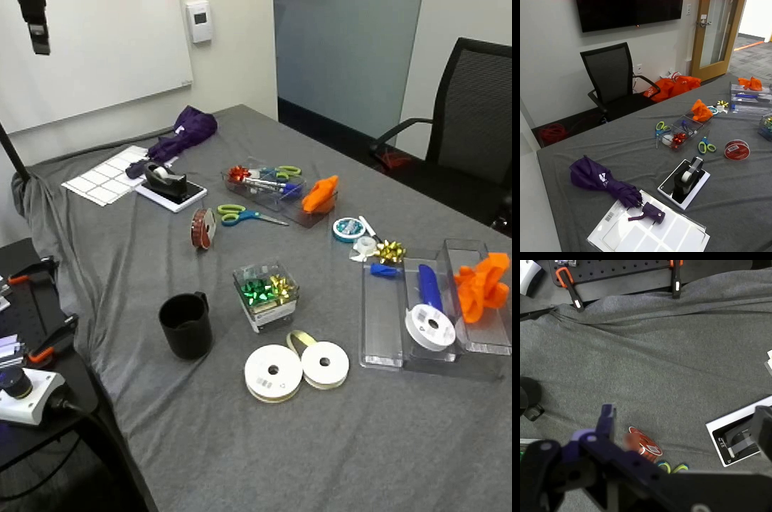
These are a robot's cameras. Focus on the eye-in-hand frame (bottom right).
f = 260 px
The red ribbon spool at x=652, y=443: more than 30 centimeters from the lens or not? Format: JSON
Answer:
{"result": true}
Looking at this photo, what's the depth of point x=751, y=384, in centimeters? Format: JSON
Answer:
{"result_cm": 65.3}
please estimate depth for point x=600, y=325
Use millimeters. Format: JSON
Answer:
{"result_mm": 616}
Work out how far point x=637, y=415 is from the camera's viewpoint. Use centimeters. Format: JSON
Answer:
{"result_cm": 64.9}
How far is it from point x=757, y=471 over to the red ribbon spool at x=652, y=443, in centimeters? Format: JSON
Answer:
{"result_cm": 30.1}
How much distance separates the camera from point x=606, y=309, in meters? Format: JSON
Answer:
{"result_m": 0.605}
